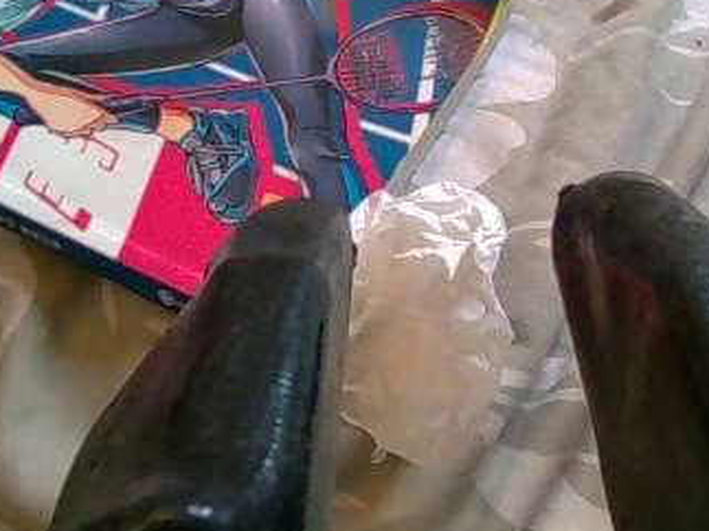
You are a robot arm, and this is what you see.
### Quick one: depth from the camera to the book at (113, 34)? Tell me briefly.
28.5 cm, roughly.

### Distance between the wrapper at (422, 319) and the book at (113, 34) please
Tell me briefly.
roughly 14.3 cm

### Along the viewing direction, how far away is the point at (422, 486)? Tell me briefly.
About 21.5 cm.

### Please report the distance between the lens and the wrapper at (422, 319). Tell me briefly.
21.7 cm.

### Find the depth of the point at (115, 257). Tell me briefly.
Close to 24.1 cm.

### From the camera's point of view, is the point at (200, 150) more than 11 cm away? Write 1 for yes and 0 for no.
1

